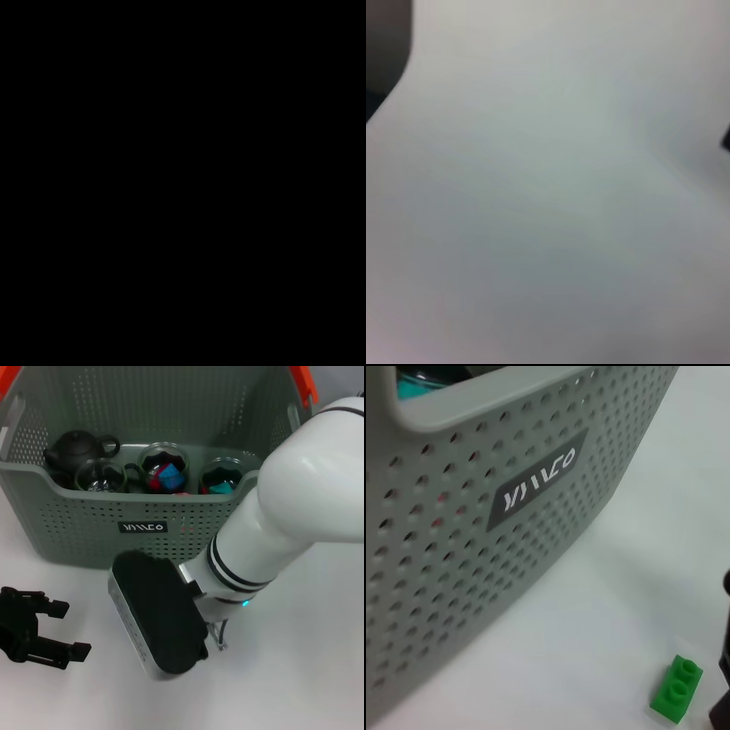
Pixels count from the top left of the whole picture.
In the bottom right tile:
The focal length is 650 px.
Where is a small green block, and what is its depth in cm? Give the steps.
Pixel: (678, 687)
Edges: (661, 680), (691, 697)
Apparent size = sqrt((691 - 661)**2 + (697 - 680)**2) = 34 px
True size ~ 1.6 cm
Distance = focal length * true size / apparent size = 650 * 1.6 / 34 = 30.6 cm
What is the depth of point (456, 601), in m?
0.239
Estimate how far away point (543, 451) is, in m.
0.221
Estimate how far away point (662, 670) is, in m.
0.324
